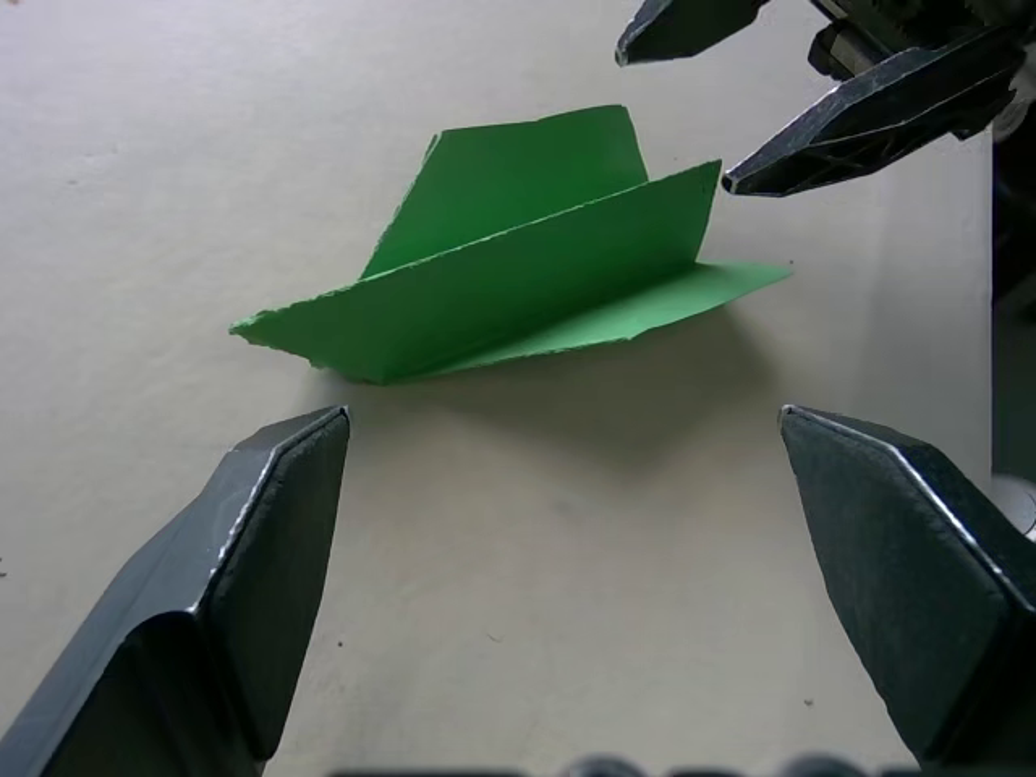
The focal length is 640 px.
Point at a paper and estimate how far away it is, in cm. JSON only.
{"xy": [530, 243], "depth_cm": 15.8}
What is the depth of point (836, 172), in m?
0.171
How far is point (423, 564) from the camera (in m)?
0.136
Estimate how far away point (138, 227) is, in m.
0.164
